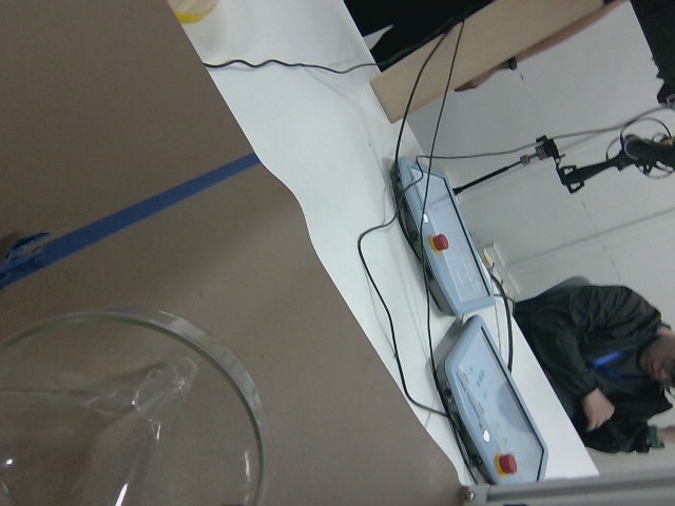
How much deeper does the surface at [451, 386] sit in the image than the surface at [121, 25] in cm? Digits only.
40.1
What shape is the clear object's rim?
Round
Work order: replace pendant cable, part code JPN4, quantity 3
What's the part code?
JPN4
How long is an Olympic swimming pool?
50 metres
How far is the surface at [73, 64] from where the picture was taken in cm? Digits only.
28.7
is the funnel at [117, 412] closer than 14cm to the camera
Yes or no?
No.
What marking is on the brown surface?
A strip of blue tape runs across it.
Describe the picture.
A clear funnel-like object sits over a brown surface with blue tape, near two control panels with red buttons, some cables and a person in dark clothing.
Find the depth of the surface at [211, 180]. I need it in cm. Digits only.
34.3
